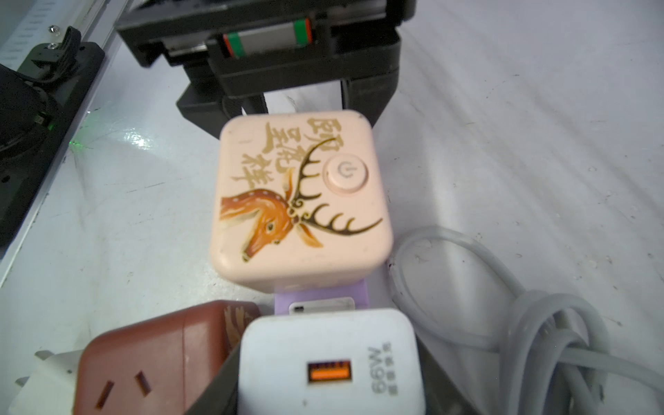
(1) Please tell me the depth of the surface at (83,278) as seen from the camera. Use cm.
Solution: Approximately 15.8 cm.
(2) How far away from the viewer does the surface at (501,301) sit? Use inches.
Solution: Close to 5.6 in.
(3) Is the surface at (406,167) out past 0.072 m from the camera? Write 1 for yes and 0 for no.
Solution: 1
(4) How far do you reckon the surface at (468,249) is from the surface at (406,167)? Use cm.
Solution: Somewhere around 6.8 cm.
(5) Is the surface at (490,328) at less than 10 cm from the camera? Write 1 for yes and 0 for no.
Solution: 0
